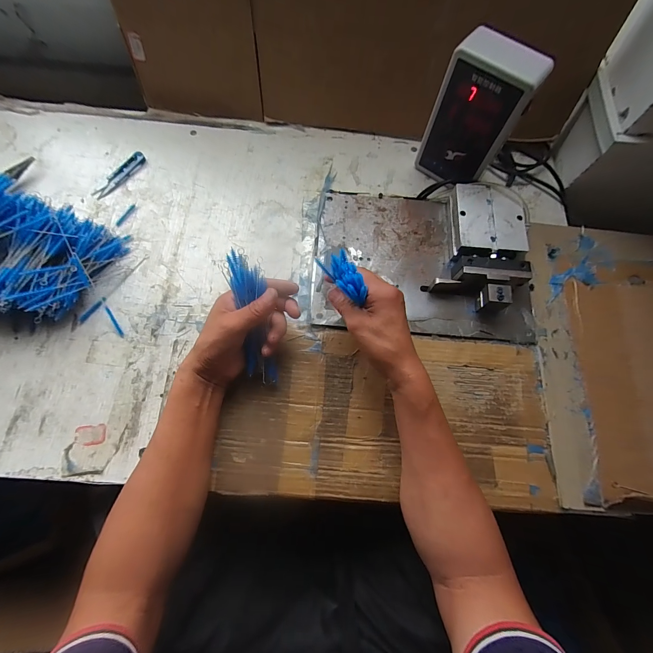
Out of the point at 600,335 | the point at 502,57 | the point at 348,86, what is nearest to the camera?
the point at 502,57

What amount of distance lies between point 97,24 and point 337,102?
1.668 ft

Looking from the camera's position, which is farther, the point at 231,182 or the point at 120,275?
the point at 231,182

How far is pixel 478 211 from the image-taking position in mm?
452

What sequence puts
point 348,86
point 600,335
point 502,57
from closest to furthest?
1. point 502,57
2. point 600,335
3. point 348,86

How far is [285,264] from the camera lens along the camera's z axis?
0.473m

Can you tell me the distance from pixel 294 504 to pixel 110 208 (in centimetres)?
56.2

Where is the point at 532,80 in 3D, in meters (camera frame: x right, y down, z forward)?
(0.237, -0.284, 0.357)

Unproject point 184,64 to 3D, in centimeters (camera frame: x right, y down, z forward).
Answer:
(-23.9, -44.1, 52.3)

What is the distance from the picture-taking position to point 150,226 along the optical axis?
487 mm

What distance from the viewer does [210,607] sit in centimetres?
40.3

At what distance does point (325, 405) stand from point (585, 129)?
602 millimetres

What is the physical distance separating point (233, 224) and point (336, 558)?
0.531m

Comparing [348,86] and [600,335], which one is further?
[348,86]

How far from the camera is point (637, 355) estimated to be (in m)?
0.438

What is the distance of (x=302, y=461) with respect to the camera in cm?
38.0

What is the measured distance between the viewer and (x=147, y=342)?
0.427 meters

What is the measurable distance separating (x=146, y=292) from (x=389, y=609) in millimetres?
545

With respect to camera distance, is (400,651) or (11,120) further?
(11,120)

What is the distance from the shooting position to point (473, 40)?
1.225ft

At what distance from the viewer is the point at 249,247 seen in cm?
48.1

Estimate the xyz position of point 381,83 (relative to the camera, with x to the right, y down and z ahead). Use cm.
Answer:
(9.4, -41.2, 52.6)

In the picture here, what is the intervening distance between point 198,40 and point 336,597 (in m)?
0.856
